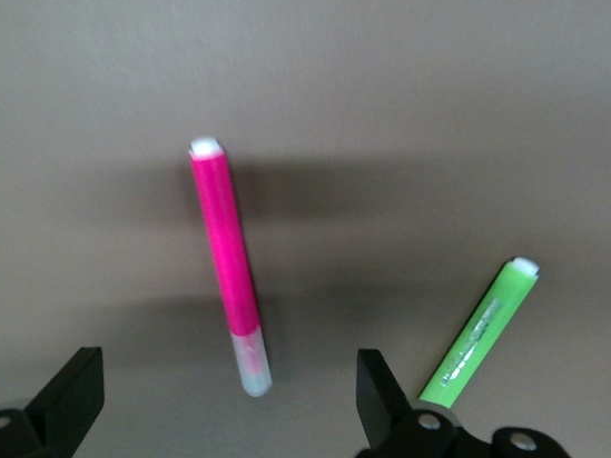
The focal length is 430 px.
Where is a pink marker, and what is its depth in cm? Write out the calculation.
Location: (228, 264)
Edges: (215, 270), (248, 263)
Apparent size = sqrt((248 - 215)^2 + (270 - 263)^2) = 34 px
Real size ≈ 1.6 cm
Distance from the camera = focal length * real size / apparent size = 430 * 1.6 / 34 = 20.2 cm
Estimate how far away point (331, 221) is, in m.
0.214
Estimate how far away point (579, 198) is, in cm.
21.8
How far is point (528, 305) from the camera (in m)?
0.230
